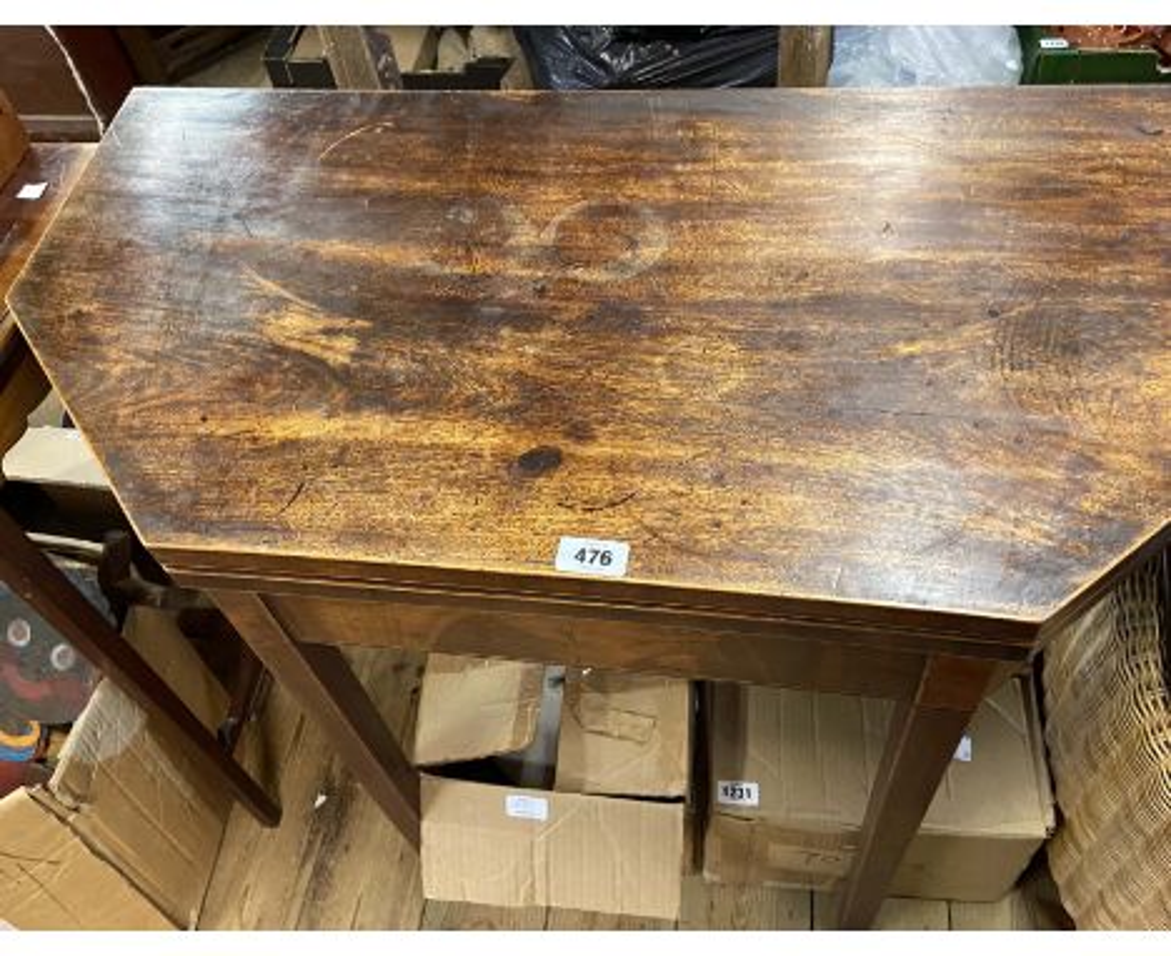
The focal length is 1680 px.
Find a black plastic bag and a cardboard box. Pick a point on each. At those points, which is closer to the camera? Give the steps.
Black plastic bag: at (649, 56), depth ≈ 235.2 cm
Cardboard box: at (839, 782), depth ≈ 180.2 cm
Comparison: 180.2 < 235.2
Answer: cardboard box
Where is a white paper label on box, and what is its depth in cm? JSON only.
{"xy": [594, 556], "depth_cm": 133.4}
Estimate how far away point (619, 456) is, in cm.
137.5
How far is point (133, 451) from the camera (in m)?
1.42
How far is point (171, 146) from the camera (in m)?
1.62
